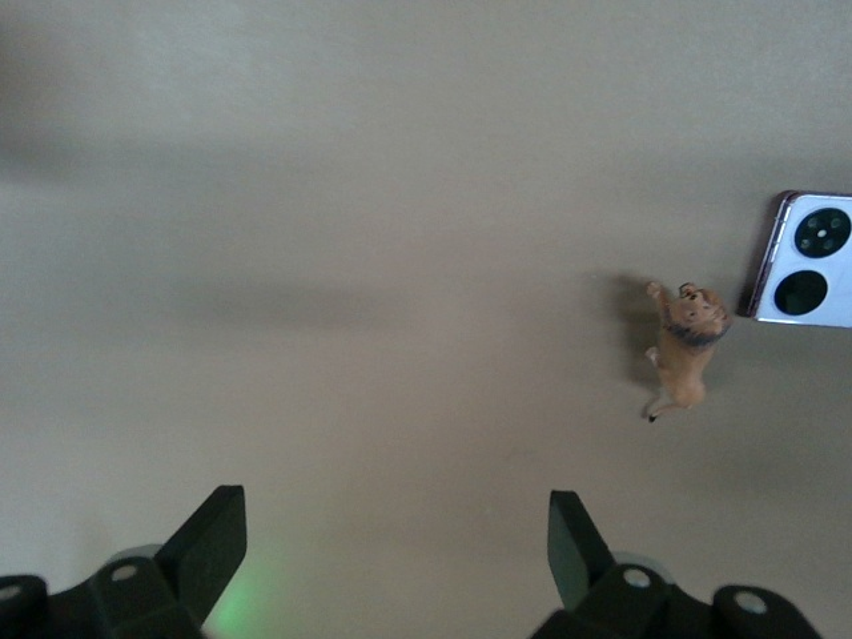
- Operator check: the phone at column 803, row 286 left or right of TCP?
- Confirmed: right.
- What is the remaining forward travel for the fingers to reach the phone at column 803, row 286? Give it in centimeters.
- 17.6 centimeters ahead.
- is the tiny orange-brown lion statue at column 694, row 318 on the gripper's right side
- Yes
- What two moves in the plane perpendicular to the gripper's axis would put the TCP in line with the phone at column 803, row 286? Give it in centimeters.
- You'd move 25.3 centimeters right and 7.2 centimeters up.
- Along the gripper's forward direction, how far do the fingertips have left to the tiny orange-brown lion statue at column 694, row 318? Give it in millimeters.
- About 136 millimeters.
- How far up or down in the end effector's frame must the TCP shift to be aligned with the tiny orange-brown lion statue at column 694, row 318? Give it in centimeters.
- It's 5.4 centimeters up in the gripper's frame.
